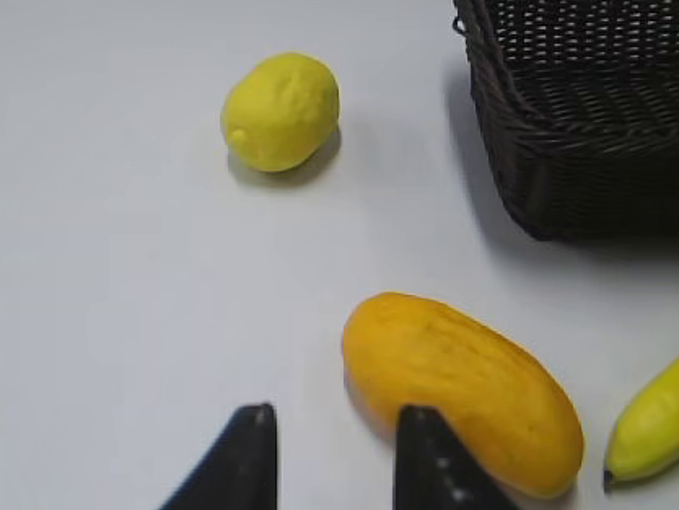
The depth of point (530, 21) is 0.480 m.
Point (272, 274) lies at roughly 0.397 m from the camera.
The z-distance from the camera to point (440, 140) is 0.465 m.
